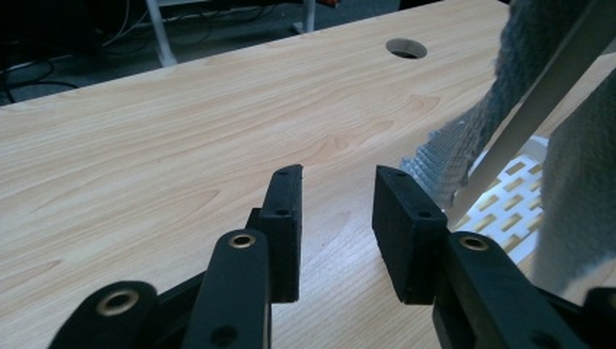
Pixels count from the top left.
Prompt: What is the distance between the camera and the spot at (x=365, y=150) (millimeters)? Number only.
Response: 260

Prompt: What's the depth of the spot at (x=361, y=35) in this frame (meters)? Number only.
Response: 0.391

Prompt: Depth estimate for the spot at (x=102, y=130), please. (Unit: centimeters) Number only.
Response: 25.6

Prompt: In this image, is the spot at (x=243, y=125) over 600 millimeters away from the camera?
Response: no

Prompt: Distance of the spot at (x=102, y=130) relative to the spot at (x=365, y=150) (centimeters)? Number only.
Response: 21.6

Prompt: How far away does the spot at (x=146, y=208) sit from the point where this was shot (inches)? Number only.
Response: 8.3

